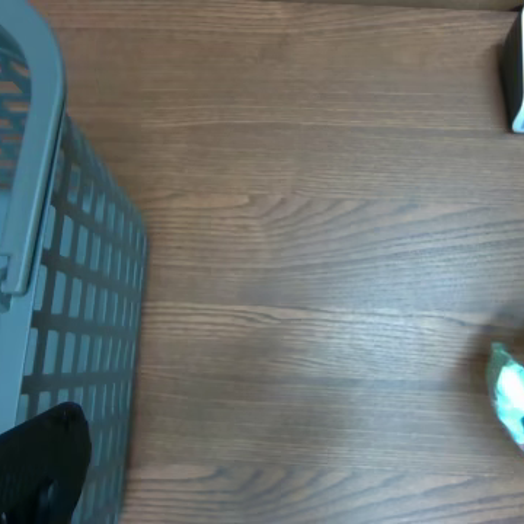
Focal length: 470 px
How far must I translate sideways so my jaws align with the grey basket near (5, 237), in millimetres? Answer: Left: 154 mm
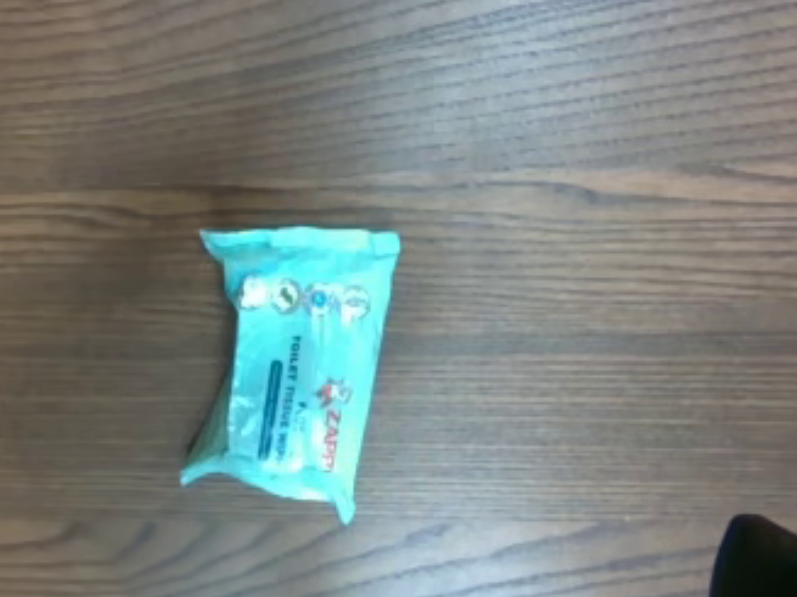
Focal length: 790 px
How far must I translate sideways so my jaws align with the teal packet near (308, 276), in millimetres? Answer: Right: 11 mm
